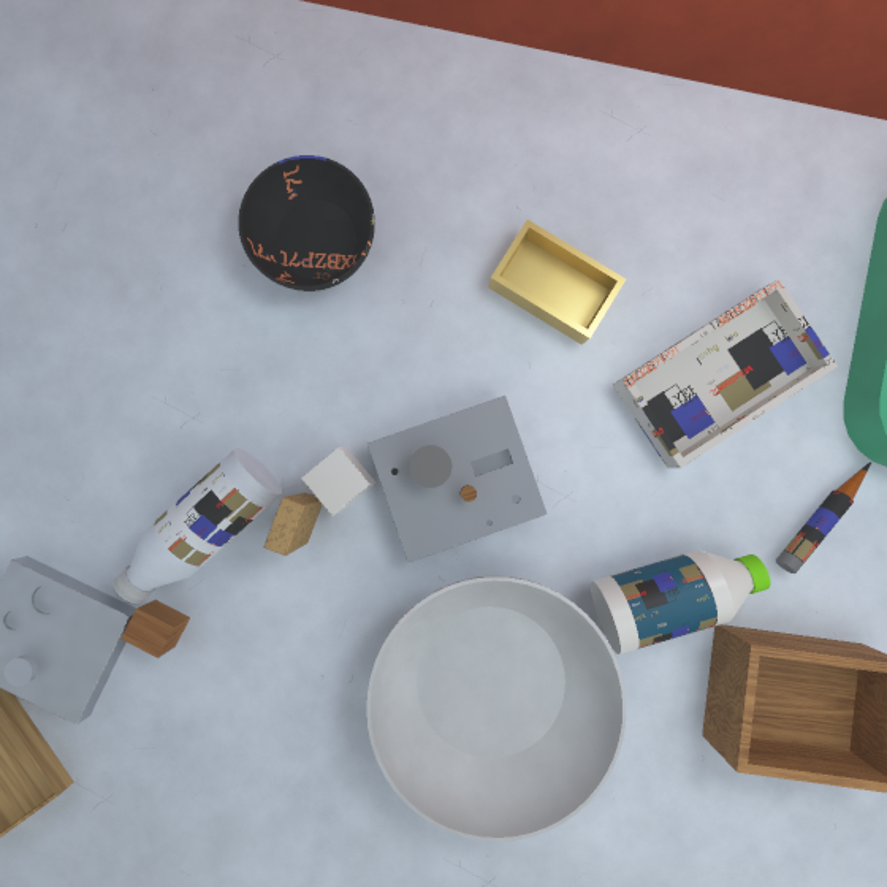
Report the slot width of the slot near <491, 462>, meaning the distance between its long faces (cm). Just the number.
1.3
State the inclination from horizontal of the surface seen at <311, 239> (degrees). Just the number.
0
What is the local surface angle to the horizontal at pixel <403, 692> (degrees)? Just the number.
41
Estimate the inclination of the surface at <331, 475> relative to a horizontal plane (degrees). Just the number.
0
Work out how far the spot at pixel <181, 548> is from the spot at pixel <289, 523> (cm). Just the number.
9.4
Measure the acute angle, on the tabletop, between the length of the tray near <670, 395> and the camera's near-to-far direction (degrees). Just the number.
57
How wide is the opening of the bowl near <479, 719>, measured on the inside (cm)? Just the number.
19.6
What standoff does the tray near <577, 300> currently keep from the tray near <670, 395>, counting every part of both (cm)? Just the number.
4.5
